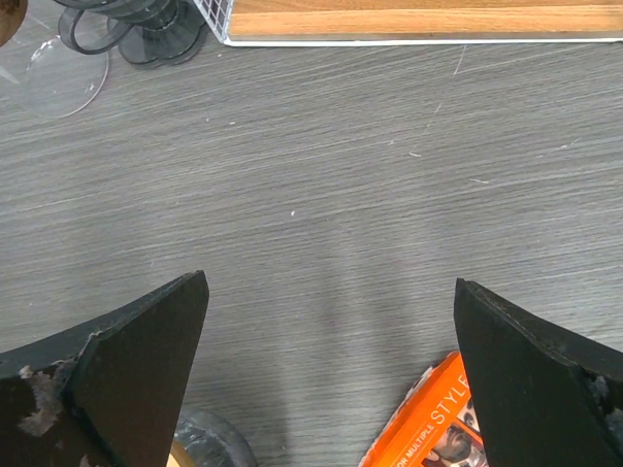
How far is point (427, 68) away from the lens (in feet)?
1.06

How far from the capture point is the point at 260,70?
35.8cm

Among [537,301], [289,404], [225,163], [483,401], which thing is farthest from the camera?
[225,163]

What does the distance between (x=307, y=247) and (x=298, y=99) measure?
117 mm

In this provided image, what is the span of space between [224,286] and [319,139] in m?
0.13

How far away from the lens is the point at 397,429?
254 mm

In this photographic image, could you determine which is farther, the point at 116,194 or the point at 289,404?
the point at 116,194

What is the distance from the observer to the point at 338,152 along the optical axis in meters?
0.33

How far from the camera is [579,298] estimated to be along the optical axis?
10.43 inches

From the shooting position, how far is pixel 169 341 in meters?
0.12

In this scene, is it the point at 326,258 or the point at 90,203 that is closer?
the point at 326,258

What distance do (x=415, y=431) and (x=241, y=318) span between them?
0.14 m

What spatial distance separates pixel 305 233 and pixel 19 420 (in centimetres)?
25.6

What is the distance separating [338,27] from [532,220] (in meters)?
0.20

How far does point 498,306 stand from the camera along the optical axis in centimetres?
11.2

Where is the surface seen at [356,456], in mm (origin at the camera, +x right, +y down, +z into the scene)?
(28, 139, 275)

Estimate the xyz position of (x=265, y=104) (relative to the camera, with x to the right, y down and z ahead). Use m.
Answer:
(-0.035, -0.100, 0.350)

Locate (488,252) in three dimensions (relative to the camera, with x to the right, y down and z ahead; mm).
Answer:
(116, 12, 284)

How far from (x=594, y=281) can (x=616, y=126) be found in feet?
0.35

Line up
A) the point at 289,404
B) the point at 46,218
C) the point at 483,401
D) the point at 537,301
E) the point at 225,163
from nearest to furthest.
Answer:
the point at 483,401 < the point at 537,301 < the point at 289,404 < the point at 225,163 < the point at 46,218

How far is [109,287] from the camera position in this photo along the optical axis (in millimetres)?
345

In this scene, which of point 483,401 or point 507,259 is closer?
point 483,401

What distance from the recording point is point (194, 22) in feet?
1.22
